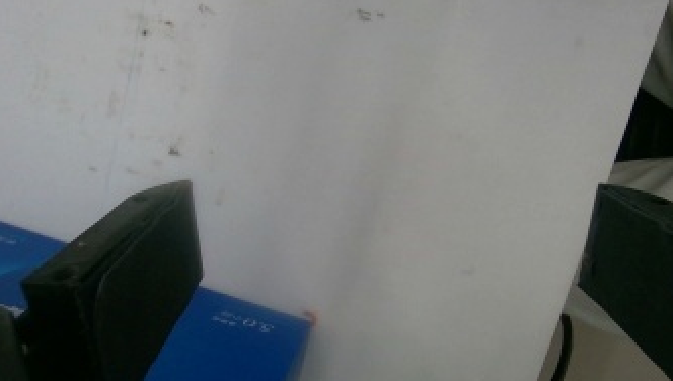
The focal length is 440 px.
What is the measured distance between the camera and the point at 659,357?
0.07 meters

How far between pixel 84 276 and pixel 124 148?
24.7 cm

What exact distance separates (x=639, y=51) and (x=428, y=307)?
19.1 cm

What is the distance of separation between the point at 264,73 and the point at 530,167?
0.17 meters

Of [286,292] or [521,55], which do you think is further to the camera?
[286,292]

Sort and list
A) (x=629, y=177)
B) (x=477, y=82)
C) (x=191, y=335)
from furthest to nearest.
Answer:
(x=629, y=177), (x=477, y=82), (x=191, y=335)

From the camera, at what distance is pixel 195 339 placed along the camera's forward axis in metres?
0.23

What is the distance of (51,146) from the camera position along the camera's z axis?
0.955 feet

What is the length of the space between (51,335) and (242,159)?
218 millimetres

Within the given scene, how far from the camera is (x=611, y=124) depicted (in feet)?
0.81

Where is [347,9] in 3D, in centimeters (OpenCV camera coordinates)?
(0.7, -10.7, 25.9)

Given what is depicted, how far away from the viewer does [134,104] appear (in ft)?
0.92

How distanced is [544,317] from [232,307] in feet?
0.62

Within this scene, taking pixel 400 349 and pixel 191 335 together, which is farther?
pixel 400 349

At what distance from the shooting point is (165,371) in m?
0.20

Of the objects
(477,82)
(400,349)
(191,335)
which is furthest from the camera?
(400,349)

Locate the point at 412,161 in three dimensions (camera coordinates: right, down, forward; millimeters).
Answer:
(46, -18, 263)

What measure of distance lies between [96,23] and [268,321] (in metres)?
0.21

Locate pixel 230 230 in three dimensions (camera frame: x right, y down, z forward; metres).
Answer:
(-0.067, 0.025, 0.282)

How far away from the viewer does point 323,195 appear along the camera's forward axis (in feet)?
0.89

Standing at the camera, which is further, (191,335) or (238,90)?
(238,90)

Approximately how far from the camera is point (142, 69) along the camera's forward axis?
0.28 metres

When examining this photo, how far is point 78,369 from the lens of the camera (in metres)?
0.06
